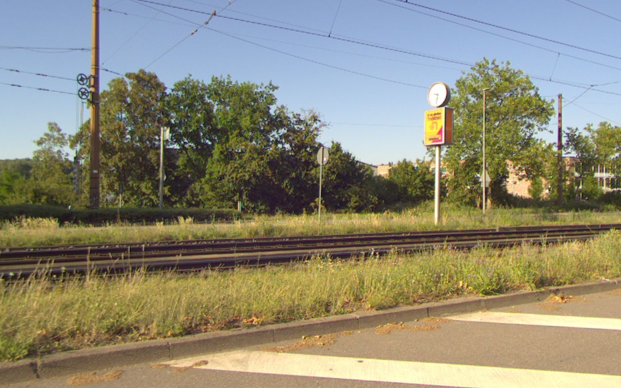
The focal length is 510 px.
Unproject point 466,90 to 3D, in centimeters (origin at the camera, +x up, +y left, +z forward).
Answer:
(957, -1480, 4916)

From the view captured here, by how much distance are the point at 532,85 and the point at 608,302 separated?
45.7m

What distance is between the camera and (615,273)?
8.25 metres

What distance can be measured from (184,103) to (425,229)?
2872cm

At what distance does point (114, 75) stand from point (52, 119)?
1177 cm

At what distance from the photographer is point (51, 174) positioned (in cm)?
5029

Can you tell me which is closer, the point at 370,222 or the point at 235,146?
the point at 370,222

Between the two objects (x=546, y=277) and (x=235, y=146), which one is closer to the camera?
(x=546, y=277)

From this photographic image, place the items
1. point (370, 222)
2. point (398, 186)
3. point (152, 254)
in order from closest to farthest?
point (152, 254)
point (370, 222)
point (398, 186)

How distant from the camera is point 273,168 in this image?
43716mm

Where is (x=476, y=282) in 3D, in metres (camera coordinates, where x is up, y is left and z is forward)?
(-1.09, -2.12, 6.63)

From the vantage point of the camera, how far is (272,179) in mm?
42825

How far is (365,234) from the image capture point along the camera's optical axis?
50.7ft

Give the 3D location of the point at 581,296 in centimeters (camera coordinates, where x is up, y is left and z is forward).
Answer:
(-135, -368, 713)

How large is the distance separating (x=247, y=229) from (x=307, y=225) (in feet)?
6.81

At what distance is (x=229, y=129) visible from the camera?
140 ft

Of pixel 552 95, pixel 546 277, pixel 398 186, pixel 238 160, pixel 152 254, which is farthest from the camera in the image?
pixel 398 186

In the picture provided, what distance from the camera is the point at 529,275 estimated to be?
7.31 meters

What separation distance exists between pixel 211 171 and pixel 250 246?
96.5 feet

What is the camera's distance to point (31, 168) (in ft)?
165

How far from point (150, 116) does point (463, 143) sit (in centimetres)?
2823

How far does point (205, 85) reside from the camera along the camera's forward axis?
4422 centimetres

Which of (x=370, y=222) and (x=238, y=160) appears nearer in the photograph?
(x=370, y=222)
